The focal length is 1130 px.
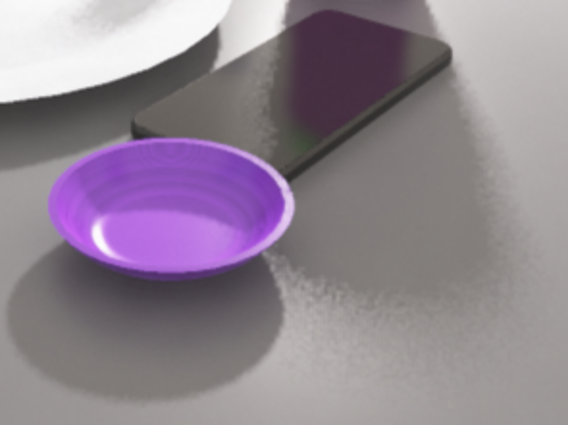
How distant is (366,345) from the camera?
356mm

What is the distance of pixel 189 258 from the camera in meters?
0.381

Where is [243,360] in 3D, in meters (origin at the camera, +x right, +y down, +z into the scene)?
(-0.013, 0.045, 0.346)

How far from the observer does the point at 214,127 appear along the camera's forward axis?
1.471 ft

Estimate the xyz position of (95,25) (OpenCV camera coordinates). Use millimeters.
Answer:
(-91, -90, 535)

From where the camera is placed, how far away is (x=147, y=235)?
1.282 feet

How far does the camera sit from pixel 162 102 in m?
0.464

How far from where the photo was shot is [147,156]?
41.8 centimetres

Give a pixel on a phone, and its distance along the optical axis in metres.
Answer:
[299, 91], 0.478 metres

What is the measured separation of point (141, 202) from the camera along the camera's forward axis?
0.408m

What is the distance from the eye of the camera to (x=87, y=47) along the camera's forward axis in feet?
1.686
